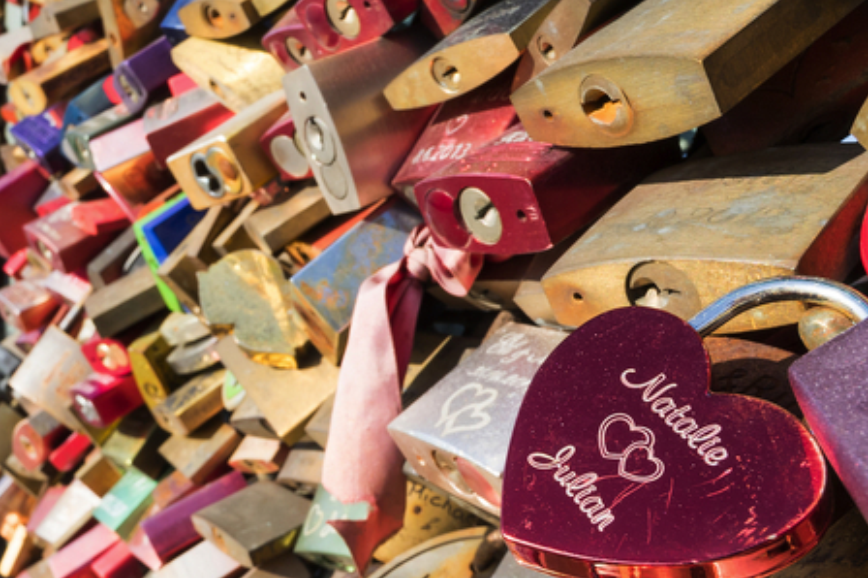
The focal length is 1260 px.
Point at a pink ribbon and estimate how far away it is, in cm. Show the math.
Position in the image: (380, 388)
Edge pixels: (357, 571), (419, 225)
Span in the image = √((419 - 357)² + (571 - 225)²) = 352 px
Actual span ≈ 6.3 cm
Depth = focal length · actual span / span in the image = 1260 · 6.3 / 352 = 22.6 cm
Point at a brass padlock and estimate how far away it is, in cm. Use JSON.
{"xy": [682, 55], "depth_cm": 16.4}
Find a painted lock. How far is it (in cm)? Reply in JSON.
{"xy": [663, 458], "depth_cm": 15.0}
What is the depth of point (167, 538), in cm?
32.4
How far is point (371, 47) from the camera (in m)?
0.24
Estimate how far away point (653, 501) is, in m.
0.15
